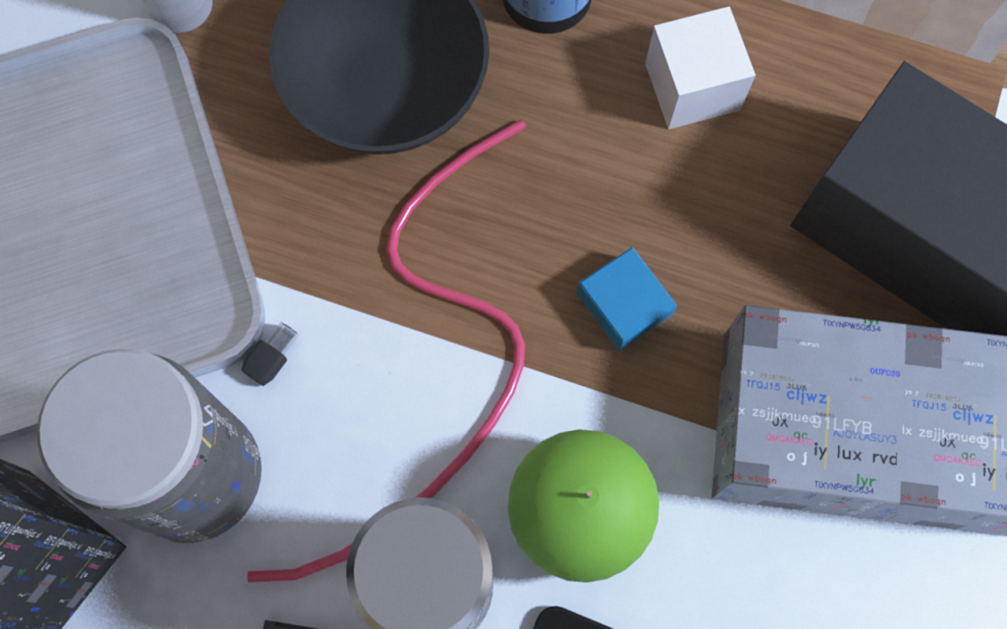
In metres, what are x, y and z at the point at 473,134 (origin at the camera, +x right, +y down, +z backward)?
(-0.018, -0.109, -0.738)

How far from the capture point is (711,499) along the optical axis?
678mm

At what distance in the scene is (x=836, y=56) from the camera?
75.3 centimetres

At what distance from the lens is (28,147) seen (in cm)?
73.1

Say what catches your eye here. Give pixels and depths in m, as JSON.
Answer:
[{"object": "jar", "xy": [148, 446], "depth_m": 0.539}, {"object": "bowl", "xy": [378, 68], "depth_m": 0.745}]

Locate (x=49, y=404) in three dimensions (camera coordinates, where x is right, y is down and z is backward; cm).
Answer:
(-20.2, 4.0, -54.4)

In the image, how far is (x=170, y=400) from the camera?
0.544m

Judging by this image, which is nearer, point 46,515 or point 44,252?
point 46,515

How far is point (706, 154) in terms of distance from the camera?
735 millimetres

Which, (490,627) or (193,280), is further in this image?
(193,280)

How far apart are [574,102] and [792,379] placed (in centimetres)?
22.4

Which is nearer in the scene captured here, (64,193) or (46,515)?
(46,515)

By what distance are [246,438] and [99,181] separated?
0.195 m

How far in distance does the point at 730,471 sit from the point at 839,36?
29.9cm

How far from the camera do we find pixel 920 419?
0.627 meters

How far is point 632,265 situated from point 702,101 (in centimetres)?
10.8

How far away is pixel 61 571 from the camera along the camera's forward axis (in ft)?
1.983

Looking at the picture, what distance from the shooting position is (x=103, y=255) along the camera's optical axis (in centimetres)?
71.2
